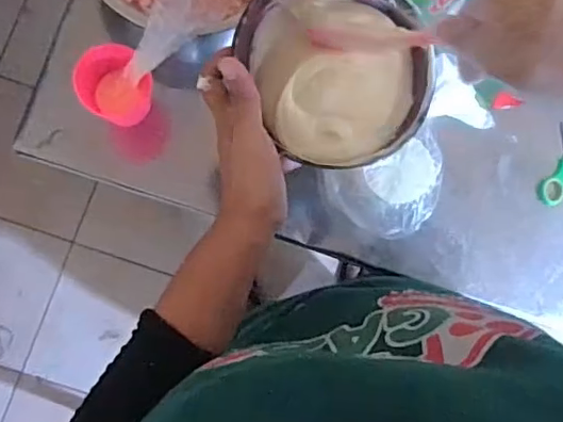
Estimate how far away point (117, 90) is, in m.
0.620
